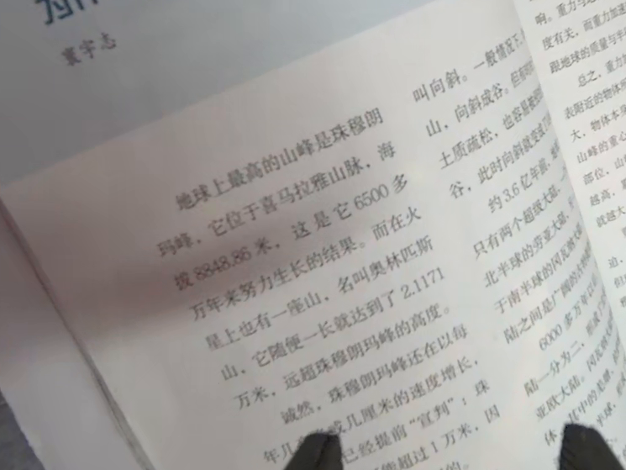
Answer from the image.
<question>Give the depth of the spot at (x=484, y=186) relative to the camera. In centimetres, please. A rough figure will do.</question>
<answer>15 cm</answer>
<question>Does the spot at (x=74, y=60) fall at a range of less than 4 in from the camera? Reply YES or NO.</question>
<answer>NO</answer>
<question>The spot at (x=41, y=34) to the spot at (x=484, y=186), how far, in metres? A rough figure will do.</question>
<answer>0.11 m</answer>
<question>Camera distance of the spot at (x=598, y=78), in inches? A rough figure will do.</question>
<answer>7 in</answer>
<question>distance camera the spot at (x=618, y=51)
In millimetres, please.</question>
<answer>180 mm</answer>
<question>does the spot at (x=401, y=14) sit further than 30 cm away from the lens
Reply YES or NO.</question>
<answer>NO</answer>
